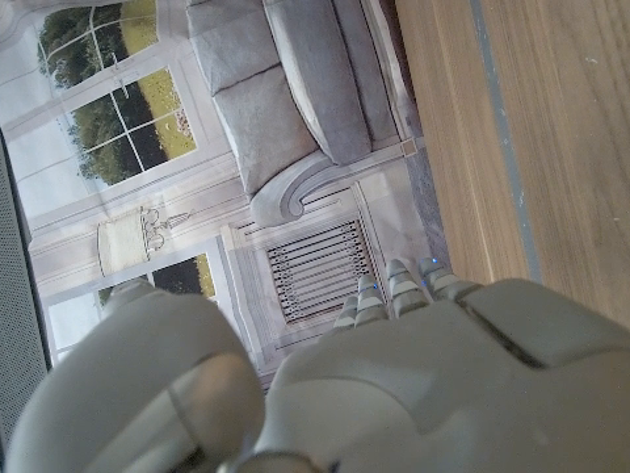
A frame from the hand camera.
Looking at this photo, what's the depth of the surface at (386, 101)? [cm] 55 cm.
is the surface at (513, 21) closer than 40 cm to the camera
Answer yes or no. Yes.
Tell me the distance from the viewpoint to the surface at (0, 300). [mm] 1082 mm.
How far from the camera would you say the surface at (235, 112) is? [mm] 582 mm.
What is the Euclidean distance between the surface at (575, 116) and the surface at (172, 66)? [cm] 64 cm.
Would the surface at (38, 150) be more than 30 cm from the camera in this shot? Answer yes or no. Yes.
